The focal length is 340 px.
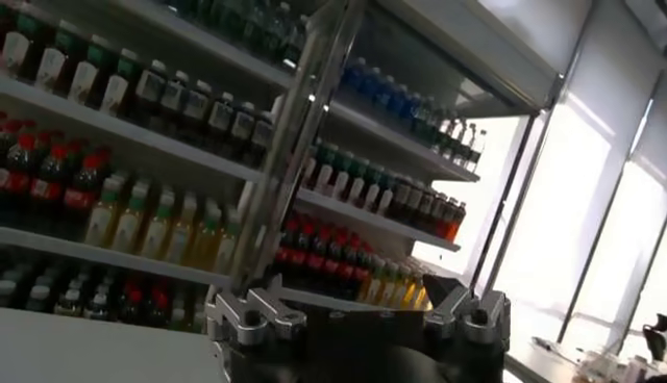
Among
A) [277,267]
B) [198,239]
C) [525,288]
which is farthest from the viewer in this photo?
[525,288]

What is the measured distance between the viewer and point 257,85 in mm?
1270

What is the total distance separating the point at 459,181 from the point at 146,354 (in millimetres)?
1551

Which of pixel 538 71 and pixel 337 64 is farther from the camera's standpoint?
pixel 538 71

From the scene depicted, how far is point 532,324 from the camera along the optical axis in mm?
2775

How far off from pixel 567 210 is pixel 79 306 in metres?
3.163

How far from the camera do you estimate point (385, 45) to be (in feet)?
5.032

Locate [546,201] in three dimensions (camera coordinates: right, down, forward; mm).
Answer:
(1626, 31, 2608)

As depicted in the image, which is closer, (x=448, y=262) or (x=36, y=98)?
(x=36, y=98)

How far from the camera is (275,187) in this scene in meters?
1.054

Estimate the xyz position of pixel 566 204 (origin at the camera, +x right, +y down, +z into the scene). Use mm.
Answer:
(1863, 57, 2731)

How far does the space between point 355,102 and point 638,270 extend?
3802mm

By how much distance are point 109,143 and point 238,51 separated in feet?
1.812

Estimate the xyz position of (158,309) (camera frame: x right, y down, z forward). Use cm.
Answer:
(-52.6, 33.8, 102.8)

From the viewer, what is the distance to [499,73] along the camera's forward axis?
1457mm

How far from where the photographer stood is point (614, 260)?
126.12 inches

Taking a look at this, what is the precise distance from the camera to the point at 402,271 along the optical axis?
56.57 inches

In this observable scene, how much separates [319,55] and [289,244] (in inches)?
25.13

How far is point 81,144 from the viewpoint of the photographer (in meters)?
1.077

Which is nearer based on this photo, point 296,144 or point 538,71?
point 296,144

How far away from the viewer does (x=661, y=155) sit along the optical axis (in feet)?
10.741

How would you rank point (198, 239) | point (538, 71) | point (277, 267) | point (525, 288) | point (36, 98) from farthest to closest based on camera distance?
point (525, 288)
point (538, 71)
point (277, 267)
point (198, 239)
point (36, 98)

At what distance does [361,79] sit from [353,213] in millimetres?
510
